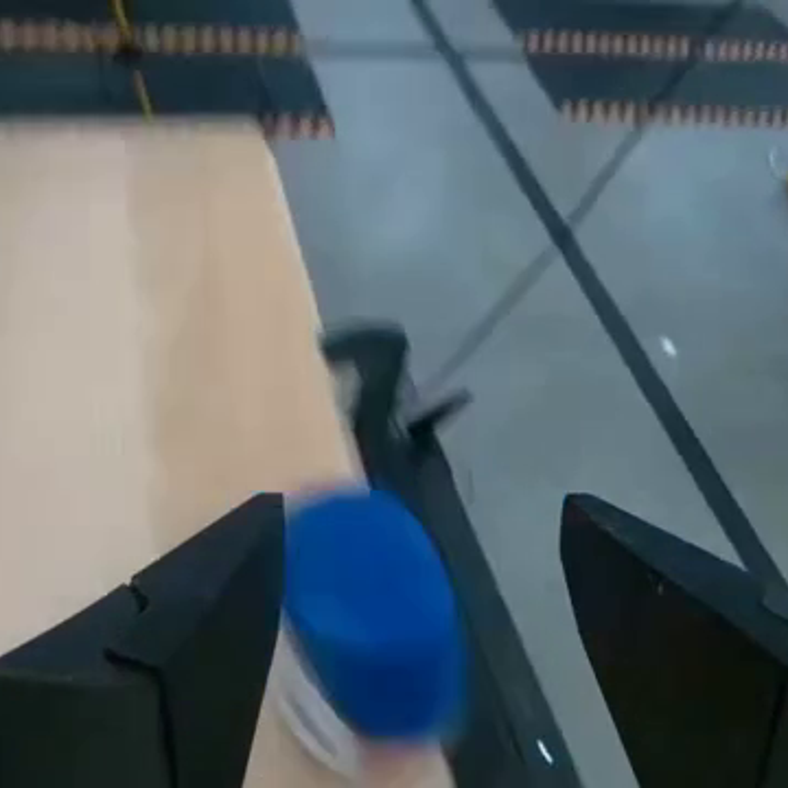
### How far should I advance the hand so its fingertips are level with the blue cap at (371, 609)? Measure in inches.
1.6 inches

### What's the lateral misalignment of the blue cap at (371, 609) relative to the jaws? Measure in inches.
0.4 inches left

### The blue cap at (371, 609): how far above or below the gripper axis, as the wrist camera sees it? Measure in inches.
1.9 inches down

